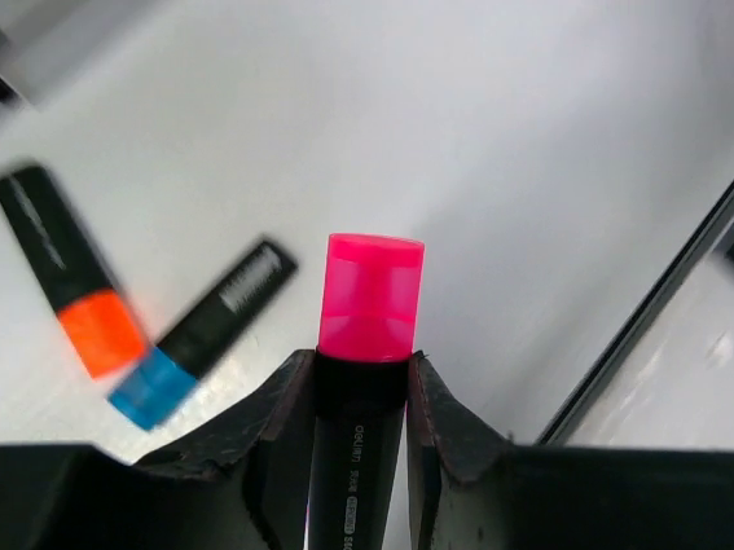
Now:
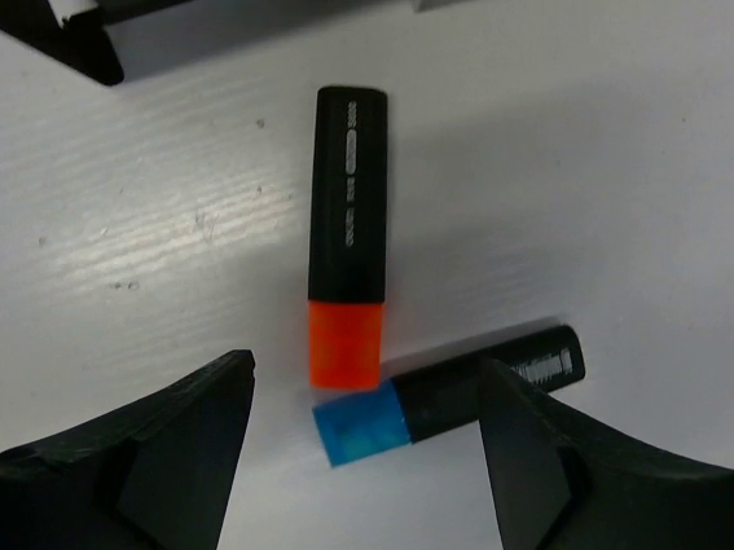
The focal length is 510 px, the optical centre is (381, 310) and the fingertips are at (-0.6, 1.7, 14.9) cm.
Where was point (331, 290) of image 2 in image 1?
[67, 300]
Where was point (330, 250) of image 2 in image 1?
[52, 277]
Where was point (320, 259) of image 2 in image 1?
[49, 287]
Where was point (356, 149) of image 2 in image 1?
[34, 208]
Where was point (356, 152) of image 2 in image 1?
[35, 209]
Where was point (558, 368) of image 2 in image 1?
[269, 269]
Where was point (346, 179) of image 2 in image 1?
[37, 229]
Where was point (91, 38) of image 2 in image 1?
out of view
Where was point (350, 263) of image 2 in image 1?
[70, 277]
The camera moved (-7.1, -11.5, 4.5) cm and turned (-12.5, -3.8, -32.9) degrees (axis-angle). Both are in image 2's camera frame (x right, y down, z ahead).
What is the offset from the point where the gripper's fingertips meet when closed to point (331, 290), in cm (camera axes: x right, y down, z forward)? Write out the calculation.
Match in image 1: (67, 300)
Lens distortion: small
With the camera's turn undone = (67, 300) rotated by (12.5, 3.8, 32.9) degrees = (180, 28)
Shift in y = 28 − 290 = -262 px
Pixels from centre = 28 − 310 = -282 px
Depth = (focal length × move down − pixels from centre × move ahead) ÷ shift = (510 × (-11.5) − (-282) × 4.5) ÷ (-262) = (-5865 − (-1269)) ÷ (-262) = -4596 ÷ (-262) = 17.5 cm
Right of the camera = (x − centre x) × depth ÷ focal length = (331 − 381) × 17.5 ÷ 510 = -1.7 cm
Down from the camera = (y − centre y) × depth ÷ focal length = (290 − 310) × 17.5 ÷ 510 = -0.7 cm
From the fingertips = (right, down, depth) − fingertips = (-1.7, -0.7, 17.5) − (-0.6, 1.7, 14.9) = (-1.1, -2.4, 2.6) cm
Between the fingers? no
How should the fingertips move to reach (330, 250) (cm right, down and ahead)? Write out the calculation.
Match in image 1: (52, 277)
Lens distortion: small
With the camera's turn undone = (52, 277) rotated by (12.5, 3.8, 32.9) degrees = (178, -3)
Shift in y = -3 − 250 = -253 px
Pixels from centre = -3 − 310 = -313 px
Depth = (focal length × move down − pixels from centre × move ahead) ÷ shift = (510 × (-11.5) − (-313) × 4.5) ÷ (-253) = (-5865 − (-1408.5)) ÷ (-253) = -4456.5 ÷ (-253) = 17.6 cm
Right of the camera = (x − centre x) × depth ÷ focal length = (330 − 381) × 17.6 ÷ 510 = -1.8 cm
Down from the camera = (y − centre y) × depth ÷ focal length = (250 − 310) × 17.6 ÷ 510 = -2.1 cm
From the fingertips = (right, down, depth) − fingertips = (-1.8, -2.1, 17.6) − (-0.6, 1.7, 14.9) = (-1.2, -3.8, 2.7) cm
Between the fingers? no
